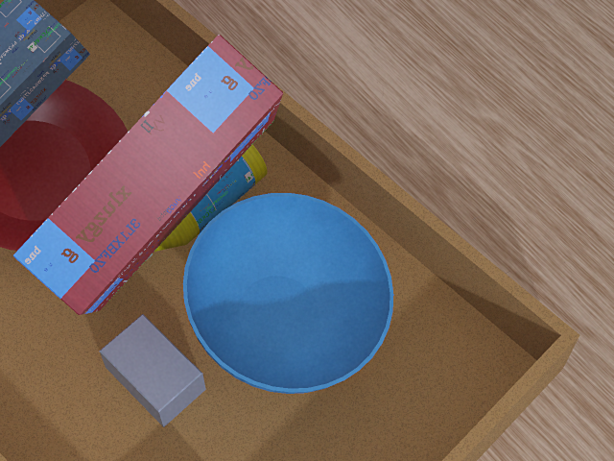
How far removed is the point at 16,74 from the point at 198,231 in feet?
0.673

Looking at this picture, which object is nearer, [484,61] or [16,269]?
[16,269]

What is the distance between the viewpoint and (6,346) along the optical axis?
107.6cm

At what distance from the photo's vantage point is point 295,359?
3.380 ft

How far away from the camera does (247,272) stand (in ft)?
3.458

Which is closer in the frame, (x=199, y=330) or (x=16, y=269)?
(x=199, y=330)

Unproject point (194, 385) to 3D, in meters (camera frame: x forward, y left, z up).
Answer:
(1.029, 0.093, -0.128)

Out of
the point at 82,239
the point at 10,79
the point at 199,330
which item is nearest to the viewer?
the point at 82,239

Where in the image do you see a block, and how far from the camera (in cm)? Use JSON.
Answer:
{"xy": [153, 370], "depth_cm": 102.4}

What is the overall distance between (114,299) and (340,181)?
0.227 meters

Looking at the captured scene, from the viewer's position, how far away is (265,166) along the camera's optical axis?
1118mm

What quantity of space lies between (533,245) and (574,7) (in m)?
0.275

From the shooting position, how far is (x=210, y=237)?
1017mm

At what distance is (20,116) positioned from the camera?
42.24 inches

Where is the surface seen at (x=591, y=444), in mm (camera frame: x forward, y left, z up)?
(1041, -238, -178)

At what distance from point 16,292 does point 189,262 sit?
0.654 ft

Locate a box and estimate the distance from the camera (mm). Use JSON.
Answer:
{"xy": [152, 179], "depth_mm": 919}

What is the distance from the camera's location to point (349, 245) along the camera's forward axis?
104.5cm

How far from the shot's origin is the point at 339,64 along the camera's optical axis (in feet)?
3.992
